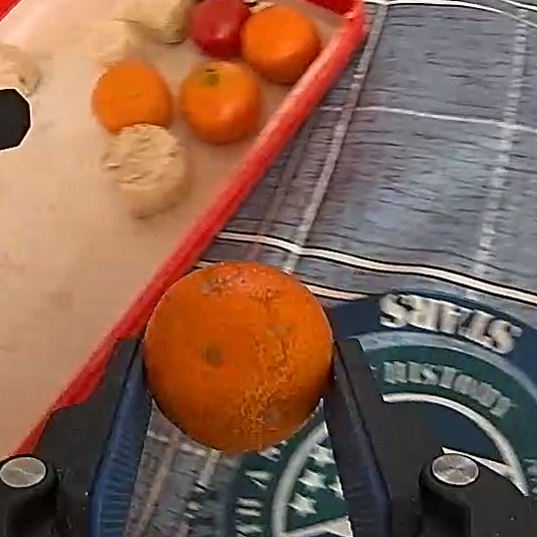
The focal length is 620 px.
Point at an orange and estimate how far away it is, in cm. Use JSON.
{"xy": [238, 357], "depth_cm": 10.3}
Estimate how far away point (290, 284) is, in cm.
11.4
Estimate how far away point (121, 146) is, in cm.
25.2
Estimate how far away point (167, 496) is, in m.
0.20
